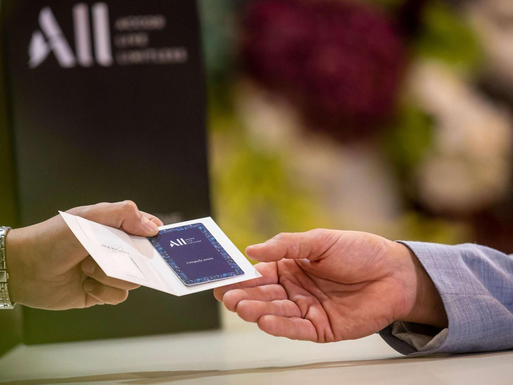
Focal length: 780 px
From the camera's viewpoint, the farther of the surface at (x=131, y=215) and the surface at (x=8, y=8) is the surface at (x=8, y=8).
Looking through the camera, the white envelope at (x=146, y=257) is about 72 cm away.
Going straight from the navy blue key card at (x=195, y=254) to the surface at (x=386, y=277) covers 18 cm.
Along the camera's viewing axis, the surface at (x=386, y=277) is 73 cm out.
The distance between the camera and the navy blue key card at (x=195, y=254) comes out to 73 cm.
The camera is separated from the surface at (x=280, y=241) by 69 cm.
